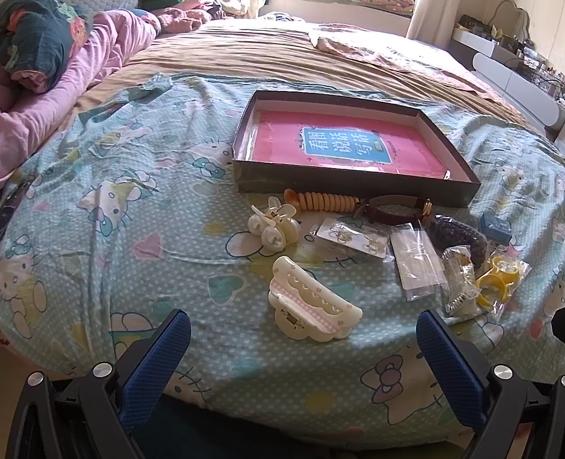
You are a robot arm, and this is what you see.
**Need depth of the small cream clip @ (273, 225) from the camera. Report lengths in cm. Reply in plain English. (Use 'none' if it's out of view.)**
The depth is 23.2 cm.

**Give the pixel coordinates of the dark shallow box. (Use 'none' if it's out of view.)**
(459, 183)

